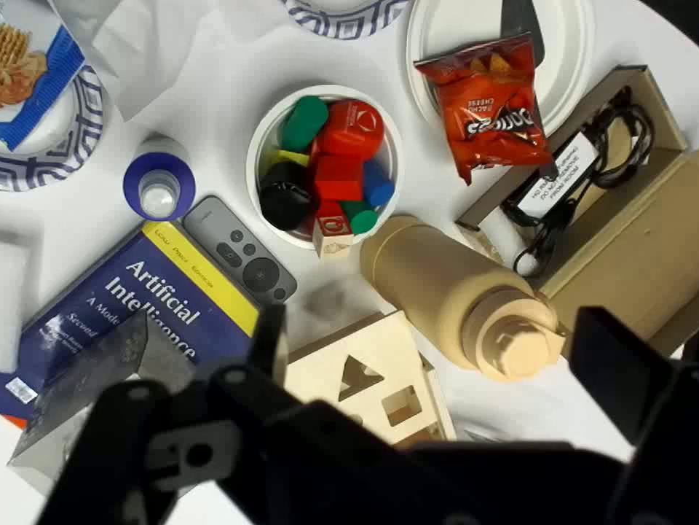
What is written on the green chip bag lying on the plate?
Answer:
The chip bag is red rather than green, and it says Doritos Nacho Cheese.
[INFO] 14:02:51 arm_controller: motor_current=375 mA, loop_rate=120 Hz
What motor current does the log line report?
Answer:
375 mA
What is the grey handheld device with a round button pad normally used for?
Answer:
It is a remote, normally used to control a device such as a TV from a distance.
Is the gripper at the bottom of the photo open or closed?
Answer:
Open
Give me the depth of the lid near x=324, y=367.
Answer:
About 19 in
